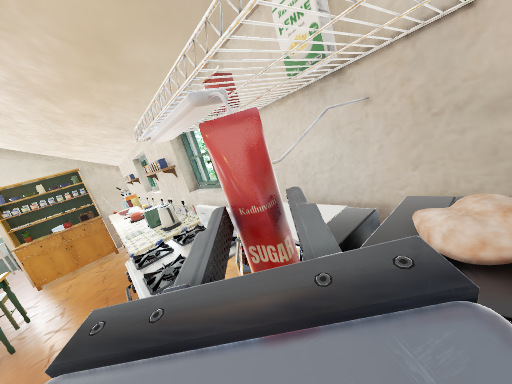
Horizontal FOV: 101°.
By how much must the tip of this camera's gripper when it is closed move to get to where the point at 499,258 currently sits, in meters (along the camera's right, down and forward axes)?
(0.289, 0.067, 0.096)

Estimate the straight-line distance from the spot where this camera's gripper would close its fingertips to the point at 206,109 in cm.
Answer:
36.6

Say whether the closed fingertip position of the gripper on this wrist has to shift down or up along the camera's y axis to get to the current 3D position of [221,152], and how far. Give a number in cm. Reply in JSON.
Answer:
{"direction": "up", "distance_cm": 3.9}

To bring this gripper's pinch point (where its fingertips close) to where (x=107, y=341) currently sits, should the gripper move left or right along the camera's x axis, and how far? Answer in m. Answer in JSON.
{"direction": "left", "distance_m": 0.045}

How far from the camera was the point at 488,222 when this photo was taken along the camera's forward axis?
27.4 centimetres

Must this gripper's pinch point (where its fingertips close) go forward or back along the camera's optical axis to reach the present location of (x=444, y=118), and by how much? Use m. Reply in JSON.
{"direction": "forward", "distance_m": 0.319}

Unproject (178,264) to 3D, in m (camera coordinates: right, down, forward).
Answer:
(-0.428, 0.400, 1.165)

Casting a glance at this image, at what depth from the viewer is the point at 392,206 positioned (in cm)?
63.0

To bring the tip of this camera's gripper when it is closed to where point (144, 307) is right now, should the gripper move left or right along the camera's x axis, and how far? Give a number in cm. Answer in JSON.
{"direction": "left", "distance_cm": 3.8}

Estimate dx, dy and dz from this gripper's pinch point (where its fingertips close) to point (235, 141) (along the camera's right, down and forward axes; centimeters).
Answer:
(-1.6, -4.7, -1.2)

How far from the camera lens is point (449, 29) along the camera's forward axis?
16.60 inches

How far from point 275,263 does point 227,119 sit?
0.348ft

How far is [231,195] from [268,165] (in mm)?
33

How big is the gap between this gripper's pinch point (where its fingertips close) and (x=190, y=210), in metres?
2.051

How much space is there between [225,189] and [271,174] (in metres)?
0.034

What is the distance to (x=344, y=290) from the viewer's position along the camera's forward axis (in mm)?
52

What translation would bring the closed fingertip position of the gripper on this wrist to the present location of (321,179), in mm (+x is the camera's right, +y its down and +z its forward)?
(242, -59, 631)

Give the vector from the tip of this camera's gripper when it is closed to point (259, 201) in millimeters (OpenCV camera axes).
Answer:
(0, -6, -18)

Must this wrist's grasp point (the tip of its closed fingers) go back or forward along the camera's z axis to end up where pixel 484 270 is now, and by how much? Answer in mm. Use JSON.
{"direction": "forward", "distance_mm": 115}

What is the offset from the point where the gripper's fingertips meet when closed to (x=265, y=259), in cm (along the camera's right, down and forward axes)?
(0.5, 3.6, -0.4)
